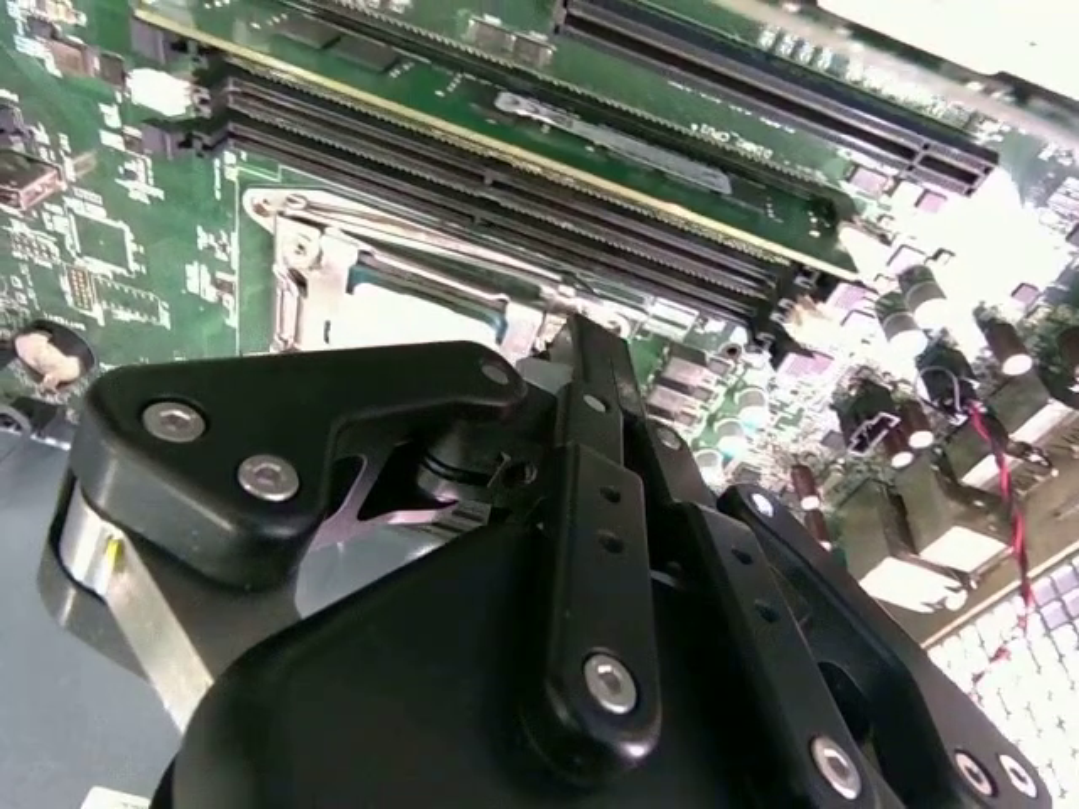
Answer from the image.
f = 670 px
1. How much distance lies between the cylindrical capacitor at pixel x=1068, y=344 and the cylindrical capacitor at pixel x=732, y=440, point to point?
It comes to 8.0 centimetres.
